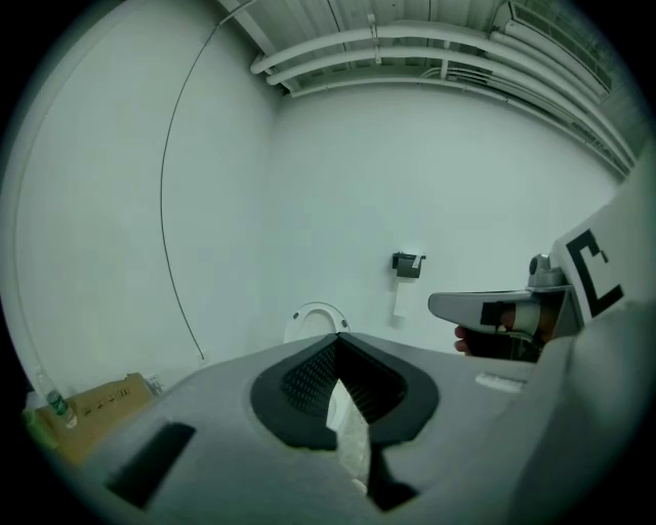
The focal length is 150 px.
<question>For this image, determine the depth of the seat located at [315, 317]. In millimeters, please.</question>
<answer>778 mm from the camera.</answer>
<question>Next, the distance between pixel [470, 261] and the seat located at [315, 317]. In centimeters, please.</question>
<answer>Looks like 101.1 cm.</answer>
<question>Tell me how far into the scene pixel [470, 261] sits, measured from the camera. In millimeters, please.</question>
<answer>Looks like 785 mm.</answer>
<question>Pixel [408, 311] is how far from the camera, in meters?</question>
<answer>Close to 0.876 m.</answer>
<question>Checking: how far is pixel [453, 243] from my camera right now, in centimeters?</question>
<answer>Around 81.4 cm.</answer>
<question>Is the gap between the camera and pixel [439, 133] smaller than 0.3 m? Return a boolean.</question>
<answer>False</answer>
